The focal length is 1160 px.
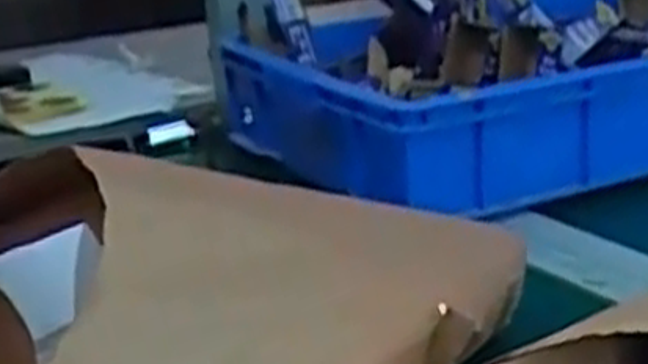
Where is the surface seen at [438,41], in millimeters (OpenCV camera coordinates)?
(113, -138, 1143)

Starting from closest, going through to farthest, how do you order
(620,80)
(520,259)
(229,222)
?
1. (229,222)
2. (520,259)
3. (620,80)

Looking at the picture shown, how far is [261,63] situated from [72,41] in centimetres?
109.5

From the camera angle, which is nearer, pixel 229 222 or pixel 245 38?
pixel 229 222

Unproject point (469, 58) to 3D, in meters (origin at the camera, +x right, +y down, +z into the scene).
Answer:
(0.139, -0.117, 1.103)

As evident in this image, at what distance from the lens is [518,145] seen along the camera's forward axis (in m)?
1.01

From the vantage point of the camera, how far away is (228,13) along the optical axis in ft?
3.93

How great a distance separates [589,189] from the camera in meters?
1.05

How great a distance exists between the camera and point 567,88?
100.6 cm

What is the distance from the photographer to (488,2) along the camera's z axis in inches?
50.91

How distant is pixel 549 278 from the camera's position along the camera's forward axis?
0.88 m

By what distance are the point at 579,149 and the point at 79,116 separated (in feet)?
2.07

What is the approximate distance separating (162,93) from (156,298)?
3.470ft

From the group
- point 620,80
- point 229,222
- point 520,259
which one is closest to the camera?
point 229,222

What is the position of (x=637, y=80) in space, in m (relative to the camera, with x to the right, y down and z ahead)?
(0.284, -0.092, 1.036)

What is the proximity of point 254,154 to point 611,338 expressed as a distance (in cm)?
71.5

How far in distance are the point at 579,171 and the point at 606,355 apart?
471mm

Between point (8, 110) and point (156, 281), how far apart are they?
0.96m

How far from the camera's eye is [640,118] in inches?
41.26

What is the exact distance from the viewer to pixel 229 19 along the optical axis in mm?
1215

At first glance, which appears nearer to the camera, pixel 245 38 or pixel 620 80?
pixel 620 80

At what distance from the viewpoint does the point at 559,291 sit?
89.0 centimetres
